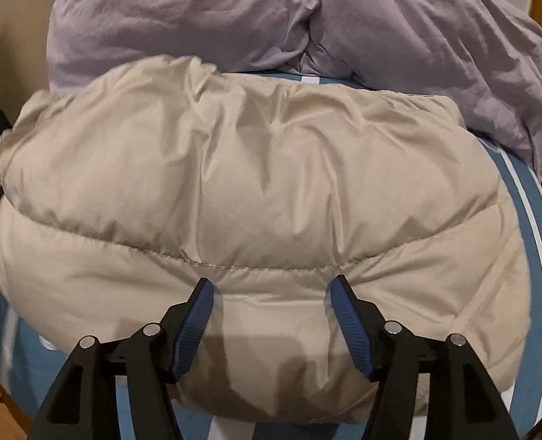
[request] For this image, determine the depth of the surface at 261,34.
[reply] 28 cm.
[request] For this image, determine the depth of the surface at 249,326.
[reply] 10 cm.
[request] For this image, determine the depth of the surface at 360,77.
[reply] 31 cm.
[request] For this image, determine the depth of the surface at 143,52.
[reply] 28 cm.
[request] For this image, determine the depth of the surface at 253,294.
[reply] 11 cm.
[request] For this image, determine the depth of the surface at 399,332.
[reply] 7 cm.
